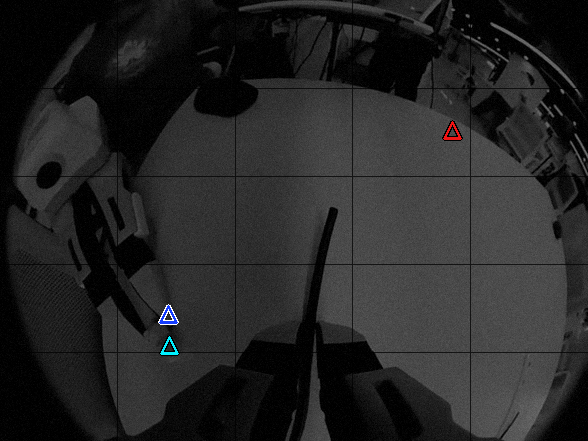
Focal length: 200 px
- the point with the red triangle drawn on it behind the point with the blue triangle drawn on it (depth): 133 millimetres.
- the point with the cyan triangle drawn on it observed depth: 103 millimetres.
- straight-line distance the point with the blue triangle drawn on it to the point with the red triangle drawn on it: 463 millimetres.
